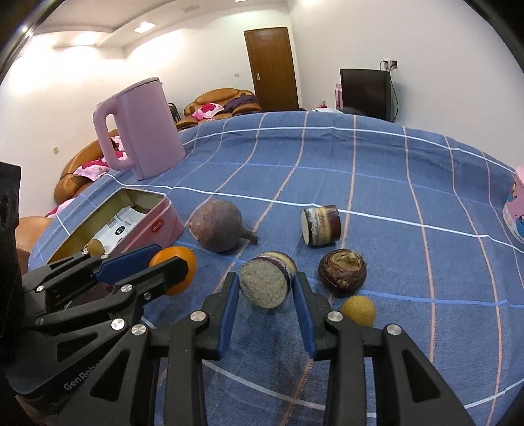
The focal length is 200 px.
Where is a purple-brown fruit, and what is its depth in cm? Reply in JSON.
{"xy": [217, 226], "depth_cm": 16.5}
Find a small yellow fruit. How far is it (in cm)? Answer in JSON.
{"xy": [357, 308], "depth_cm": 10.9}
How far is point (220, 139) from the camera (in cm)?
39.7
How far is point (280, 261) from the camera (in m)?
0.118
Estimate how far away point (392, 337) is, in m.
0.058
